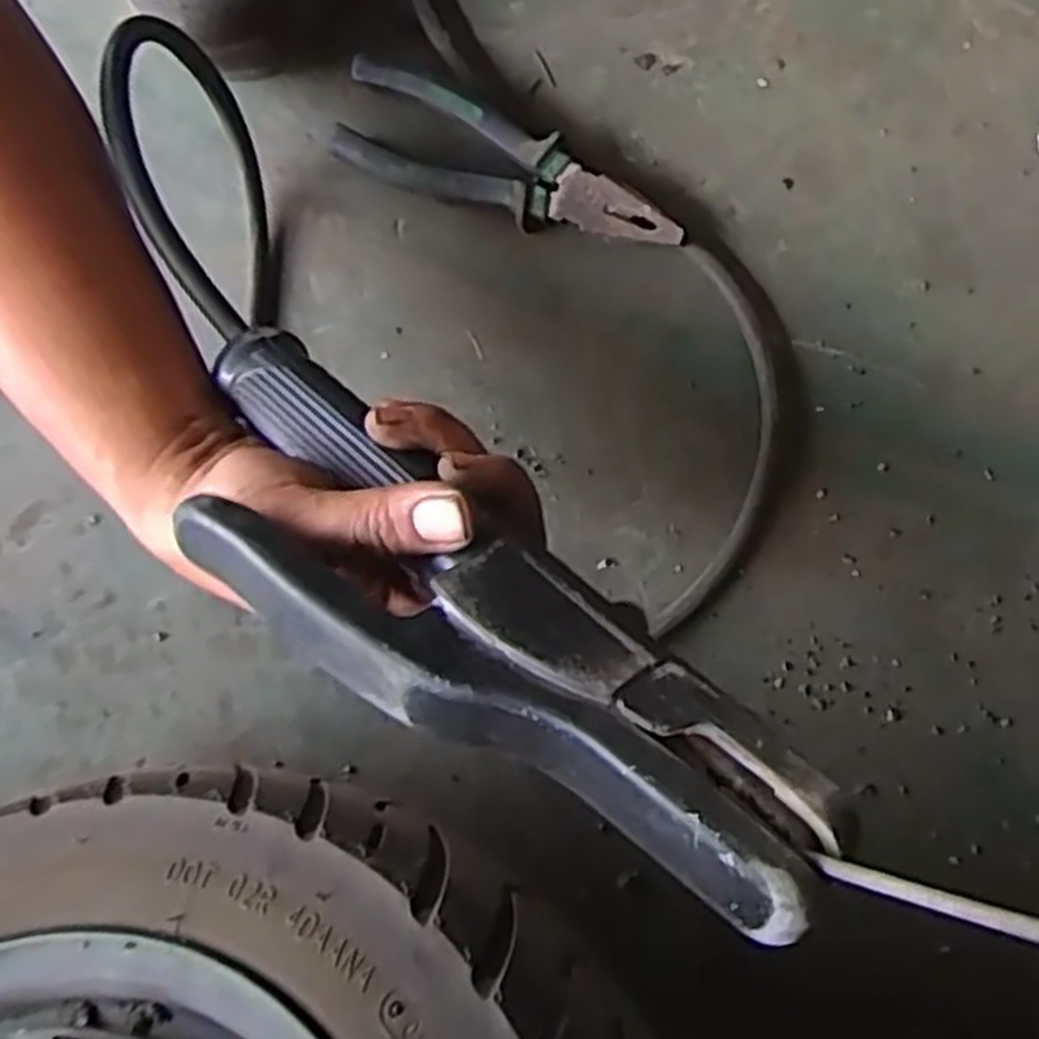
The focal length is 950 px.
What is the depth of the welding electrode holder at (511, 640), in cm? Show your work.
Endpoints: (220, 353), (836, 854)
True span ≈ 22.8 cm
Span in the image = √((836 − 220)² + (854 − 353)²) = 794 px
Distance = focal length × true span ÷ span in the image = 950 × 22.8 ÷ 794 = 27.3 cm
